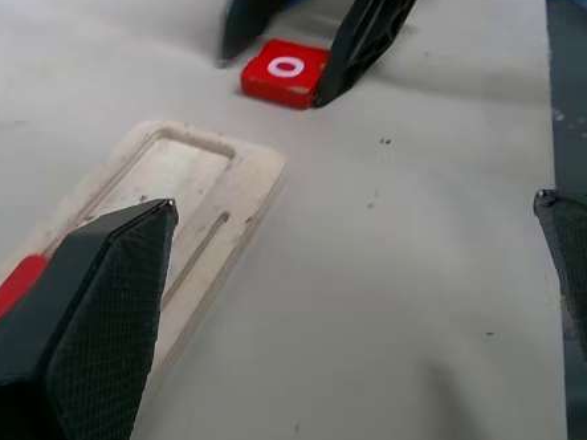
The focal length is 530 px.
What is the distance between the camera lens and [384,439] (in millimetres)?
129

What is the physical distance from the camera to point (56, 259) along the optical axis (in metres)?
0.074

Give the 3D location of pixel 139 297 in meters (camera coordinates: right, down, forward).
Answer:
(-0.025, 0.012, 0.086)

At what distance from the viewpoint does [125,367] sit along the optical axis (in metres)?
0.078

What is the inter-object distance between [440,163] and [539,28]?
119 mm

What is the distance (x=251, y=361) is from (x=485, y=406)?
61 mm

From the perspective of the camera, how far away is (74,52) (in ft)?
0.780

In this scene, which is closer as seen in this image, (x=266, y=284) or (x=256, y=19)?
(x=266, y=284)

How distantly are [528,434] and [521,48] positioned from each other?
0.590 feet

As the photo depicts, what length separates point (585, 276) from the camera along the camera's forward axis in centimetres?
8.5

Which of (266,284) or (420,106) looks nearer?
(266,284)

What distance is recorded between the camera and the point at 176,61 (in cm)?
23.3

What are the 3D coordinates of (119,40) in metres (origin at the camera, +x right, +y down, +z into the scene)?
(-0.082, -0.085, 0.243)

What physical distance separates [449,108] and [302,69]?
0.062 metres

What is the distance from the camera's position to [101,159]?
19.4 cm

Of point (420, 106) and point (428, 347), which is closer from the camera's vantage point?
point (428, 347)

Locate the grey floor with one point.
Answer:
[578, 90]

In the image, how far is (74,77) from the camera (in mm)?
226
